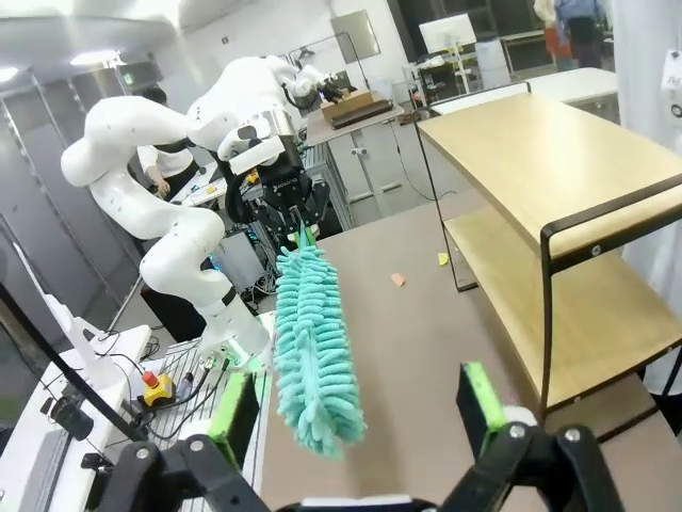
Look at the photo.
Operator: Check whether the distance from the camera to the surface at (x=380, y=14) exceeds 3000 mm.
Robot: Yes
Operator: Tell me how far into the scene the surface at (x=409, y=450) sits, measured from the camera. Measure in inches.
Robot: It's 19.7 in away.
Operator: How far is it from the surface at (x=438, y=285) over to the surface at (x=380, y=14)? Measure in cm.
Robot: Looks like 646.2 cm.
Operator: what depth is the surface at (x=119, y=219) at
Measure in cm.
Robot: Maybe 81.2 cm.
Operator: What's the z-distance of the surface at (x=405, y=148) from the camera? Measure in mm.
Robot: About 4281 mm.
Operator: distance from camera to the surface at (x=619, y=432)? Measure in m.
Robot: That's 0.381 m.
